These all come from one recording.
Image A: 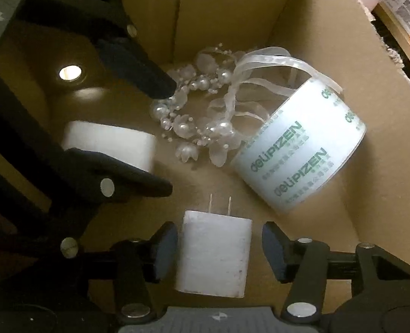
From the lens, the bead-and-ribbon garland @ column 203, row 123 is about 20.1 centimetres away.
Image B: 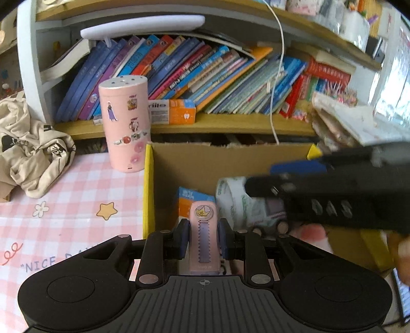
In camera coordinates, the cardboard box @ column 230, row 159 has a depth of 24.2 centimetres.
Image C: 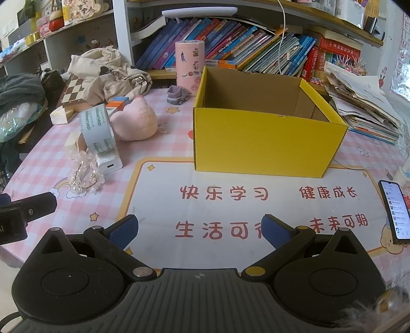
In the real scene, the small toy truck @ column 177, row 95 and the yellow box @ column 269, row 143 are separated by 30.6 centimetres, point to point.
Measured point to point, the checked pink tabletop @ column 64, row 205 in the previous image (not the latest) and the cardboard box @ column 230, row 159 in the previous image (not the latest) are 28.6 centimetres apart.
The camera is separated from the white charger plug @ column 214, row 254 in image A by 13.4 centimetres.
